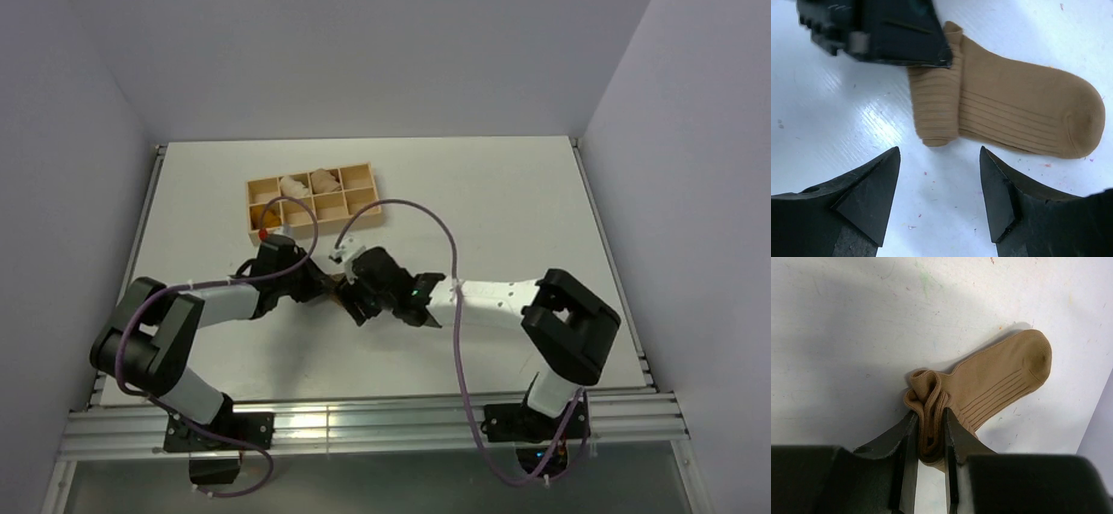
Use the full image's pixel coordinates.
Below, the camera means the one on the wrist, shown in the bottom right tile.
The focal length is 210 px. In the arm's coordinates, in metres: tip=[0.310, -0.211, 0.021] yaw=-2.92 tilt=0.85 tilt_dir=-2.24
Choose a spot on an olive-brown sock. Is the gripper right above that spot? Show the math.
Olive-brown sock: at (998, 383)
Where the gripper would land: (933, 411)
Error right in the picture ≈ 0.082 m
Error up in the picture ≈ 0.001 m
Picture right, in the arm's axes = (cos(yaw), sin(yaw)) = (cos(-2.92), sin(-2.92)) = (-0.976, -0.220)
Picture up, in the arm's axes = (-sin(yaw), cos(yaw)) = (0.220, -0.976)
Move = error right × picture right + error up × picture up = 0.082 × (-0.976, -0.220) + 0.001 × (0.220, -0.976) = (-0.080, -0.019) m
Target = tip + move = (0.310, -0.211) + (-0.080, -0.019) = (0.230, -0.230) m
Length of the move = √((-0.080)² + (-0.019)²) = 0.082 m
Lined up (within 0.02 m)? 0.082 ≥ 0.02, so no
